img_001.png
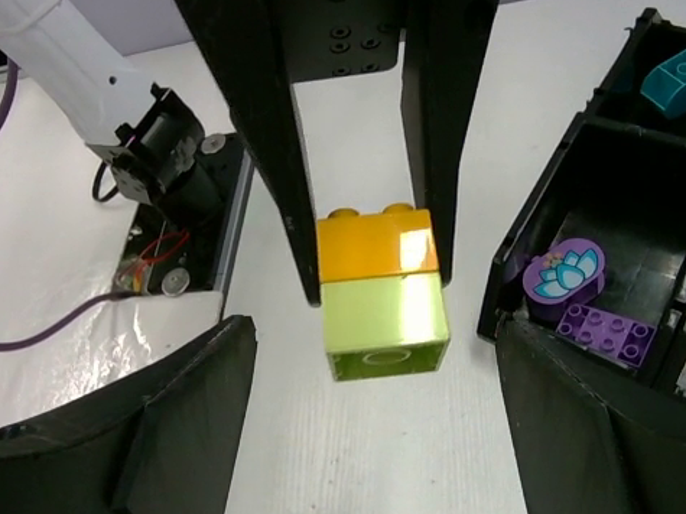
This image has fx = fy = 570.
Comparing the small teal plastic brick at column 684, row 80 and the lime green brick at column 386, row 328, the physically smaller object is the lime green brick.
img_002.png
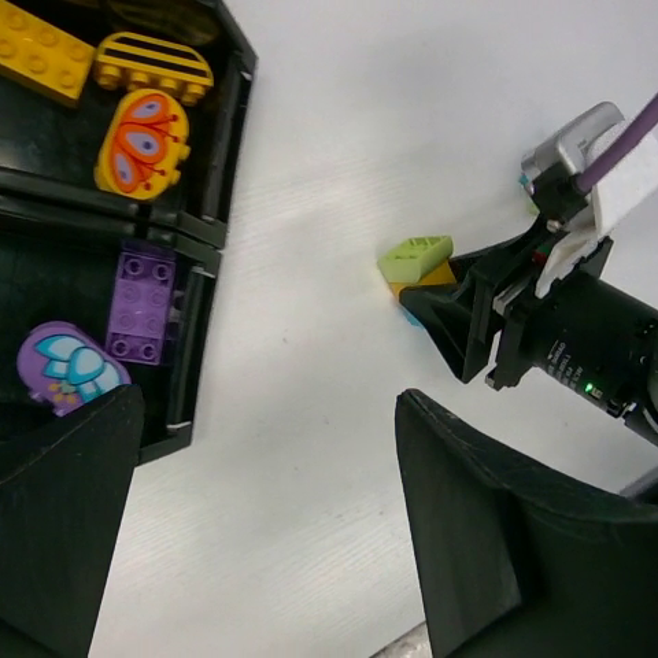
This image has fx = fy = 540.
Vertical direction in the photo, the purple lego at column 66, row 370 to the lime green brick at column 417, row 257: up.
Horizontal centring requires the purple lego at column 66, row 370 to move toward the right.
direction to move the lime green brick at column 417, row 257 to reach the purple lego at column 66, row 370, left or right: left
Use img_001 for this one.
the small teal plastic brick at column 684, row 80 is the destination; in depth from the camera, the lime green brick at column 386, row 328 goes farther
